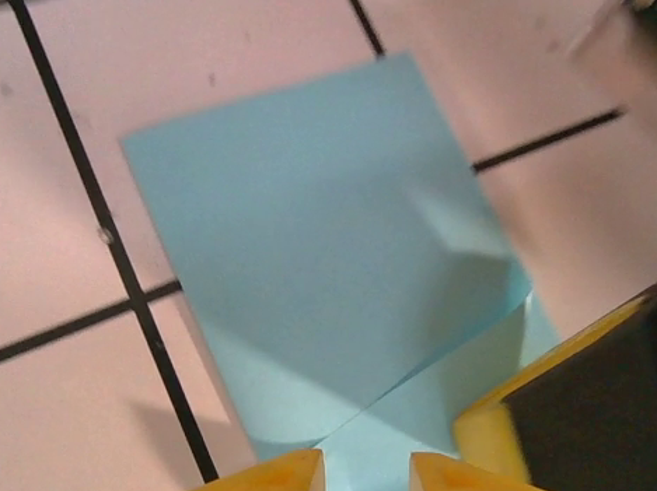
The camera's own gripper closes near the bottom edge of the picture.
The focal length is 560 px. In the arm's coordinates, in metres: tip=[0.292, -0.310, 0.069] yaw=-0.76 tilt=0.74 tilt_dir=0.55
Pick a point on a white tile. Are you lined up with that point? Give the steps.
White tile: at (10, 253)
Going straight down, the gripper lands at: (314, 455)
Error right in the picture ≈ -0.084 m
Error up in the picture ≈ 0.053 m
Picture right, in the arm's axes = (cos(yaw), sin(yaw)) = (cos(-0.76), sin(-0.76)) = (0.725, -0.689)
Picture up, in the arm's axes = (-sin(yaw), cos(yaw)) = (0.689, 0.725)
Move = error right × picture right + error up × picture up = -0.084 × (0.725, -0.689) + 0.053 × (0.689, 0.725) = (-0.024, 0.096) m
Target = tip + move = (0.292, -0.310) + (-0.024, 0.096) = (0.268, -0.214) m
Distance to move = √((-0.024)² + 0.096²) = 0.099 m
Lined up (within 0.02 m)? 0.099 ≥ 0.02, so no
